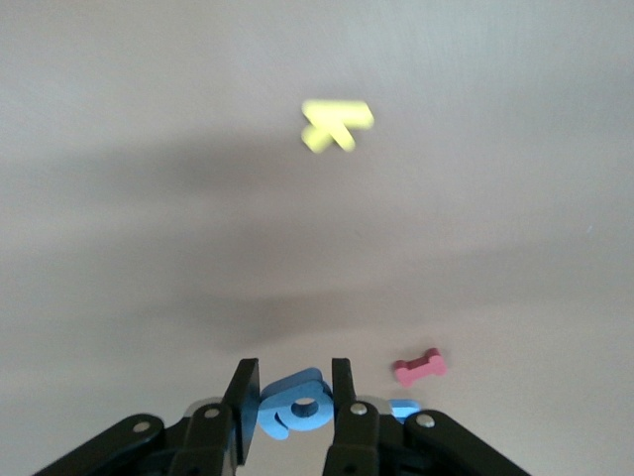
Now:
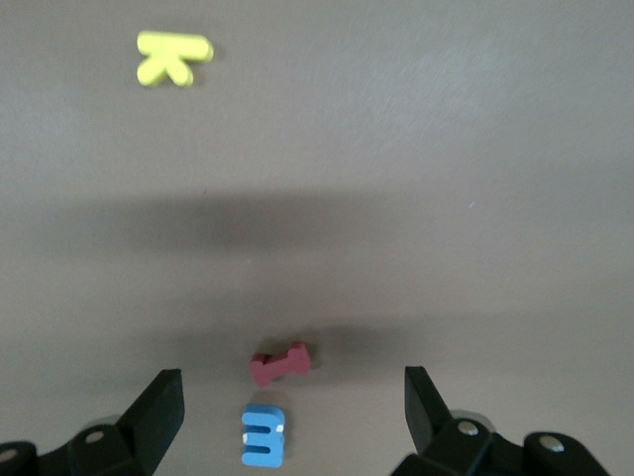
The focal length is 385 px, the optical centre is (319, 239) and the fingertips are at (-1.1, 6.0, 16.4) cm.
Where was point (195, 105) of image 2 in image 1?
[356, 167]
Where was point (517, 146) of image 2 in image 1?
out of view
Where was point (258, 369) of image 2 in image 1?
[404, 374]
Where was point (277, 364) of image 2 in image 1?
[420, 369]
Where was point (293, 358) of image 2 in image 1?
[433, 363]
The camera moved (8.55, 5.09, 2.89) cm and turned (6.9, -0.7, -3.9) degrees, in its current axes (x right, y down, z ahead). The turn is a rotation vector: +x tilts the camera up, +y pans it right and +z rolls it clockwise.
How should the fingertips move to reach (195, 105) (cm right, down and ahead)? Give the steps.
Match in image 1: (356, 167)
Lens distortion: small
With the camera's turn undone = (356, 167) rotated by (-6.9, 0.7, 3.9) degrees = (363, 217)
Parallax in x = 363 - 195 = 168 px
Pixels from centre = 363 - 319 = 44 px
Depth = (focal length * move right - pixels from centre * move ahead) / parallax = (385 * 8.55 - 44 * 2.89) / 168 = (3291.75 - 127.16) / 168 = 3164.59 / 168 = 18.8 cm
Right of the camera = (x - centre x) * depth / focal length = (195 - 319) * 18.8 / 385 = -6.1 cm
Down from the camera = (y - centre y) * depth / focal length = (105 - 239) * 18.8 / 385 = -6.5 cm
Offset = (right, down, depth) - fingertips = (-6.1, -6.5, 18.8) - (-1.1, 6.0, 16.4) = (-5.0, -12.5, 2.4) cm
Would the fingertips close on that exact spot? no
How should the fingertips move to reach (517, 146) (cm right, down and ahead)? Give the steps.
Match in image 1: out of view, so can't triangulate
Depth ~ 18.6 cm
Right of the camera ~ 9.7 cm
Down from the camera ~ -4.6 cm
Offset = (right, down, depth) - fingertips = (9.7, -4.6, 18.6) - (-1.1, 6.0, 16.4) = (10.8, -10.6, 2.2) cm
Would the fingertips close on that exact spot? no
